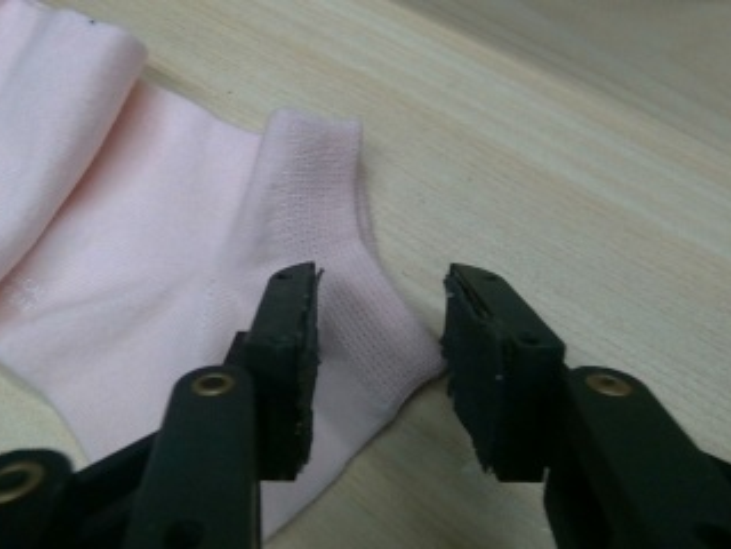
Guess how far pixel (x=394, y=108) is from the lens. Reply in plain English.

Pixel (x=394, y=108) is at a depth of 13.7 cm.

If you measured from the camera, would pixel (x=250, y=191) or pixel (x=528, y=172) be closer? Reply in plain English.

When pixel (x=250, y=191) and pixel (x=528, y=172) are compared by distance to the camera, the closer is pixel (x=250, y=191).

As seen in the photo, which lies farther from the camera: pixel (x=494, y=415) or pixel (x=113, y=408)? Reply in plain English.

Of pixel (x=494, y=415) and pixel (x=113, y=408), the one with the larger depth is pixel (x=113, y=408).

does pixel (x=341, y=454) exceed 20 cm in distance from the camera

no

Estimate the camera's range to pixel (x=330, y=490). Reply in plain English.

Pixel (x=330, y=490) sits 10.3 cm from the camera.

